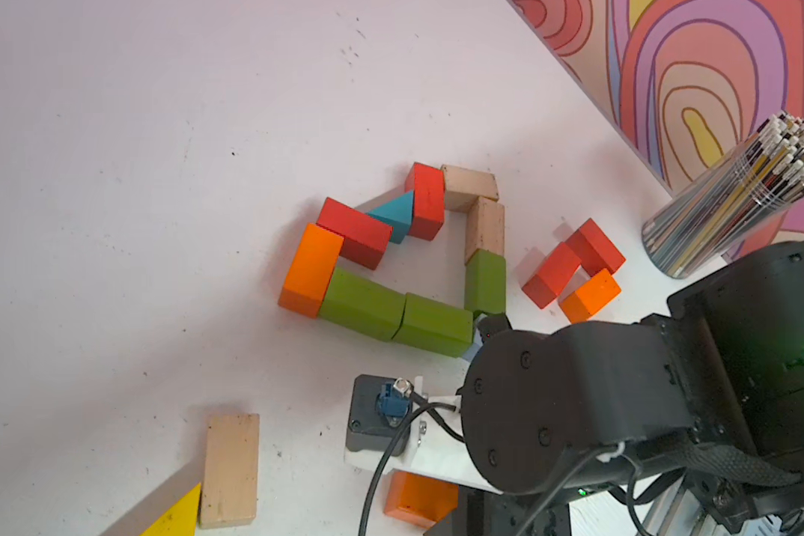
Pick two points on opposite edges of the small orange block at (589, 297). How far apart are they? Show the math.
Real size: about 6.4 cm
Opposite edges: (566, 315), (615, 279)
Size in pixels = sqrt((615 - 566)^2 + (315 - 279)^2) = 61 px
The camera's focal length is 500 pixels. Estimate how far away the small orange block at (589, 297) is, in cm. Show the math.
Distance = focal length * real size / size in pixels = 500 * 6.4 / 61 = 52.5 cm
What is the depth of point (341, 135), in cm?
48.5
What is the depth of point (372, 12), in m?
0.583
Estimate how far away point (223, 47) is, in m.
0.466
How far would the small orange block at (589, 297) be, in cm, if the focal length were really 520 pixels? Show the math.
Distance = focal length * real size / size in pixels = 520 * 6.4 / 61 = 54.6 cm
